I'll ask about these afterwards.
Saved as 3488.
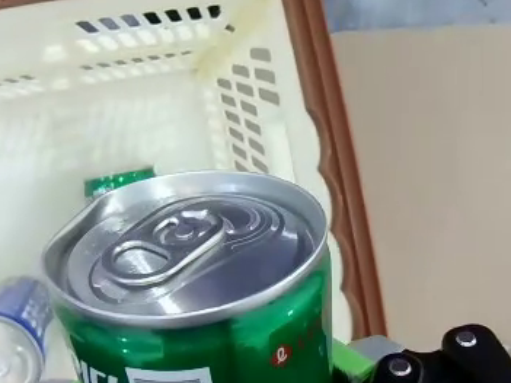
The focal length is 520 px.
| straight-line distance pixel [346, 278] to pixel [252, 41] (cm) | 14 |
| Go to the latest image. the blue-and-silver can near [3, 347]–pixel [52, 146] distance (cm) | 17 |
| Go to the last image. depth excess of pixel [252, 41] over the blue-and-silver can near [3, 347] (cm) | 4 |
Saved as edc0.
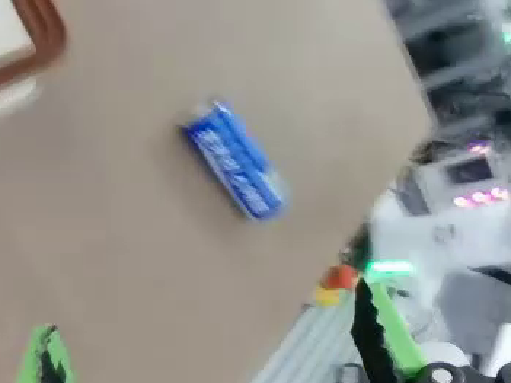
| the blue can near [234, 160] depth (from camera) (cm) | 55 |
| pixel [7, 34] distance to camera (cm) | 23 |
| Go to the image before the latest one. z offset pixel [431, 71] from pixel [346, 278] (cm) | 25 |
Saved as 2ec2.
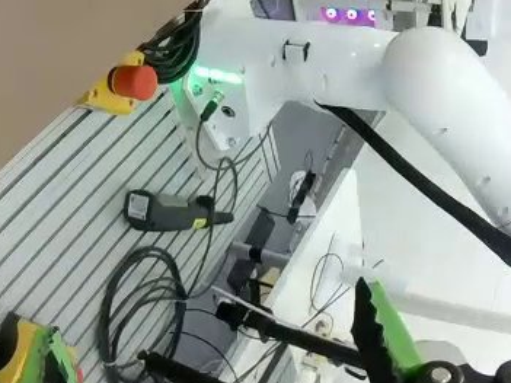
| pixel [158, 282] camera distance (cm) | 78 |
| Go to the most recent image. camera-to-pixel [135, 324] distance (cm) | 74 |
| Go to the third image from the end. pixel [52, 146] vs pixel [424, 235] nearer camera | pixel [52, 146] |
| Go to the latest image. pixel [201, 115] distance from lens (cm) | 73 |
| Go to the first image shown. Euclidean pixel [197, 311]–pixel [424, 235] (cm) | 41 |
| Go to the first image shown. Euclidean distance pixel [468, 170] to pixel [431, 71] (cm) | 10 |
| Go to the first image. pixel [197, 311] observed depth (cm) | 10 |
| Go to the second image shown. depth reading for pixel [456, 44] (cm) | 242 |
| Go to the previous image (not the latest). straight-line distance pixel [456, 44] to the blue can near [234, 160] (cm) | 224 |
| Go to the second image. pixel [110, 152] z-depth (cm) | 47 |
